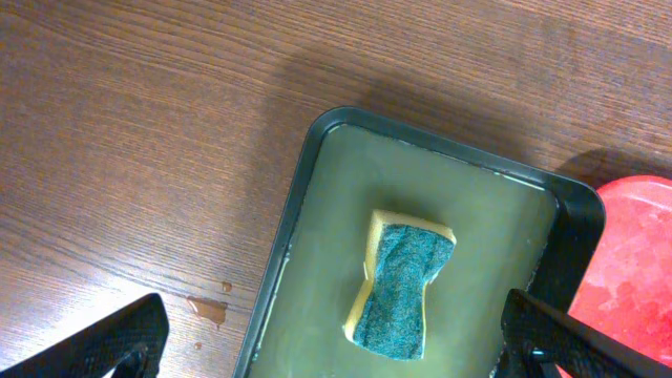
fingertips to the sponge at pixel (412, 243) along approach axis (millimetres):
110
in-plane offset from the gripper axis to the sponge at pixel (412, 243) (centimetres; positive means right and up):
[4.8, -5.4]
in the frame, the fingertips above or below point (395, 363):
above
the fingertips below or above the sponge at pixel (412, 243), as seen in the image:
below
